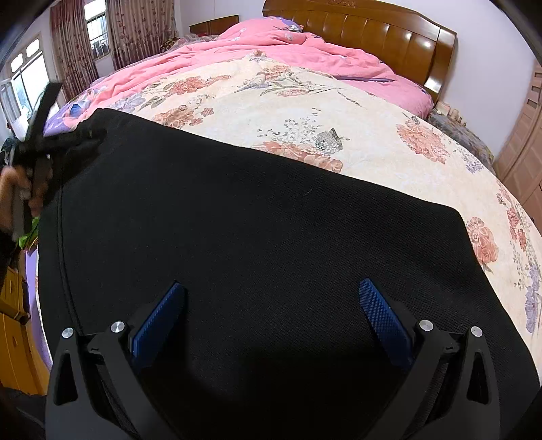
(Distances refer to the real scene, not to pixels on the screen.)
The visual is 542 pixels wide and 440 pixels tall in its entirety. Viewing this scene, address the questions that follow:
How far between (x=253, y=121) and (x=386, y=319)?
230 millimetres

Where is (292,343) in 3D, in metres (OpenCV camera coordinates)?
(0.010, 0.059, 0.092)

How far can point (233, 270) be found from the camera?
11.3cm

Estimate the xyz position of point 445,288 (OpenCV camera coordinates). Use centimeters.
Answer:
(11.3, 4.2, 9.7)

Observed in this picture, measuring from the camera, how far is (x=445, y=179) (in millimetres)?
174

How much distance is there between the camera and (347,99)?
0.897 ft

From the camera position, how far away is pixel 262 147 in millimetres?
188

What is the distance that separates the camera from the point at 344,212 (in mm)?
127

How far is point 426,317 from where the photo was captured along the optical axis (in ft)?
0.294

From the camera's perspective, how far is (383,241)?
0.380ft

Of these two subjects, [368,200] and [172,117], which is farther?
[172,117]

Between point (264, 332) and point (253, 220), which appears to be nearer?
point (264, 332)

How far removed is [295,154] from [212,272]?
0.128m

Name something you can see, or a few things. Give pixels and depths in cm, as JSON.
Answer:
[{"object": "floral bed", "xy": [305, 102], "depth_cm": 25.9}]

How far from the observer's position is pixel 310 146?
0.632 ft

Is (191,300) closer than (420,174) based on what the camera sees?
Yes

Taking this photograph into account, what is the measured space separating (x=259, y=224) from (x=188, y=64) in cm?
94.9

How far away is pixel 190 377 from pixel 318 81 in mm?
445
